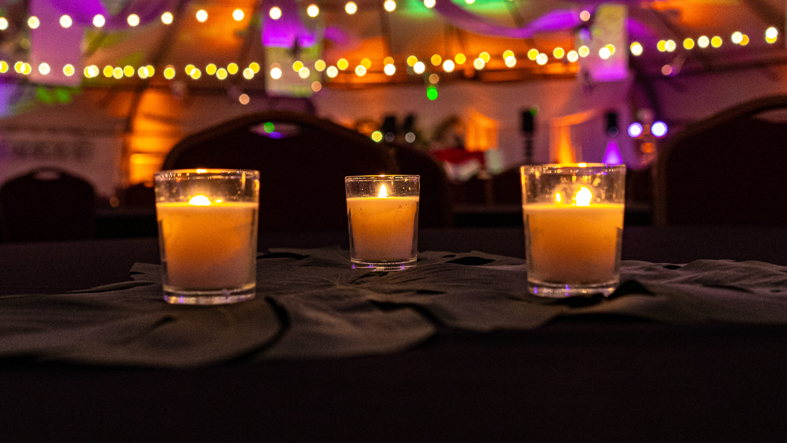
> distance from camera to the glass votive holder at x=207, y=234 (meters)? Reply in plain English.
Roughly 0.432 m.
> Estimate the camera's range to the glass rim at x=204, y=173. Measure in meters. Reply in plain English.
0.438 m, roughly.
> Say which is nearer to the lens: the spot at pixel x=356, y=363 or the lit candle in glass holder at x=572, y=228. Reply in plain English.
The spot at pixel x=356, y=363 is nearer.
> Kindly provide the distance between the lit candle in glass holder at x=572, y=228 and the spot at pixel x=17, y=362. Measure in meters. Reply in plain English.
It's about 0.261 m.
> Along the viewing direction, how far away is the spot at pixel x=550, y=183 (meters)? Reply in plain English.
Roughly 0.448 m from the viewpoint.
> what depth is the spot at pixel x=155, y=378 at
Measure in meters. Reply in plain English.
Roughly 0.314 m from the viewpoint.
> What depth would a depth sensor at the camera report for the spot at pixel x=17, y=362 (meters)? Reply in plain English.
Around 0.327 m.
